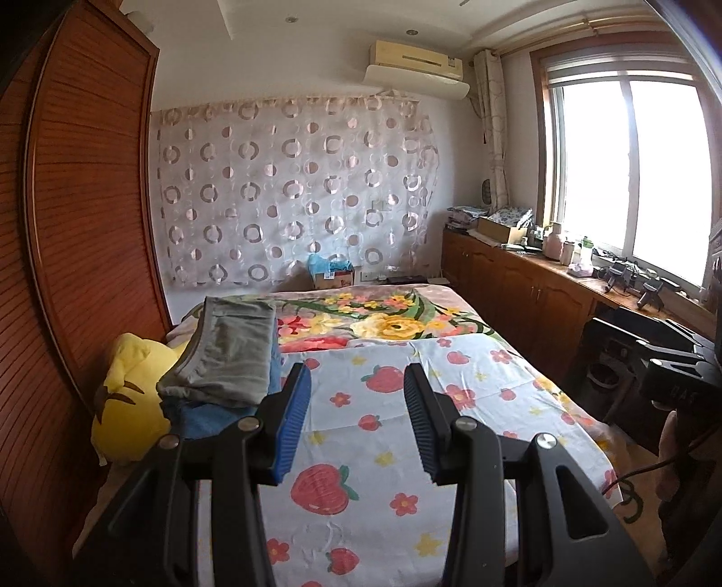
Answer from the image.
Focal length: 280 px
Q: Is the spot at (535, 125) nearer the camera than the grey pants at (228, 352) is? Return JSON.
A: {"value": false}
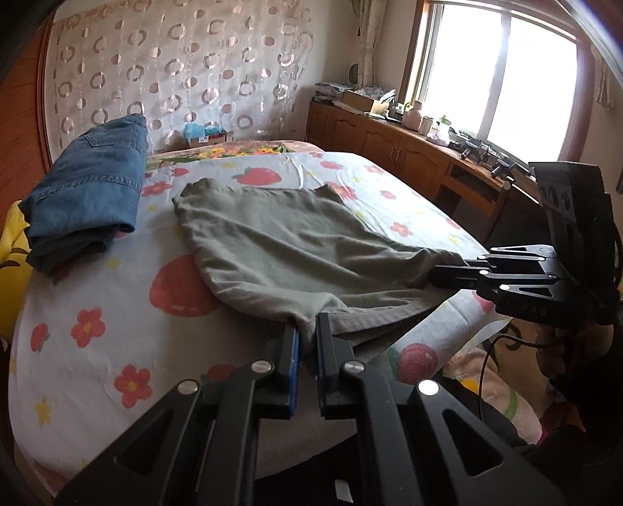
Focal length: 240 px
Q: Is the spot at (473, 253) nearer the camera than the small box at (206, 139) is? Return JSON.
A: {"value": true}
